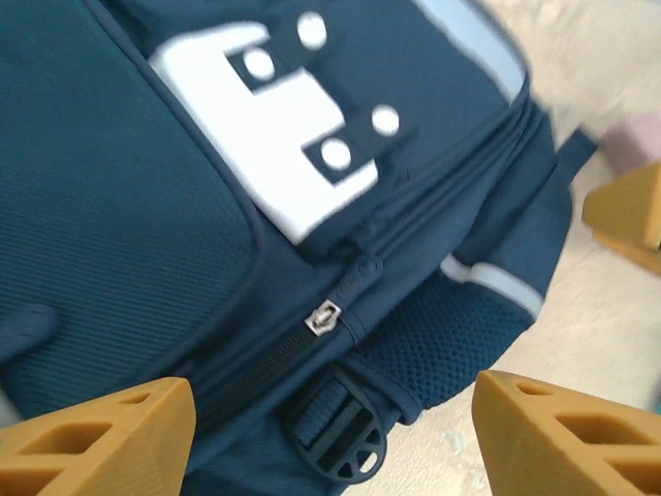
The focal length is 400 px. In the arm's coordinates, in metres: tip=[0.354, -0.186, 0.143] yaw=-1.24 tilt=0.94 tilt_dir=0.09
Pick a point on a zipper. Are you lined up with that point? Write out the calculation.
Zipper: at (264, 369)
Going straight down, the gripper lands at: (276, 408)
Offset right in the image ≈ -0.006 m
Offset up in the image ≈ 0.014 m
Image right, in the arm's axes = (cos(yaw), sin(yaw)) = (cos(-1.24), sin(-1.24)) = (0.325, -0.946)
Image up, in the arm's axes = (-sin(yaw), cos(yaw)) = (0.946, 0.325)
Move = offset right × image right + offset up × image up = -0.006 × (0.325, -0.946) + 0.014 × (0.946, 0.325) = (0.011, 0.010) m
Target = tip + move = (0.354, -0.186) + (0.011, 0.010) = (0.365, -0.176) m
Distance to move = √(0.011² + 0.010²) = 0.015 m
Lined up (within 0.02 m)? 0.015 < 0.02, so yes
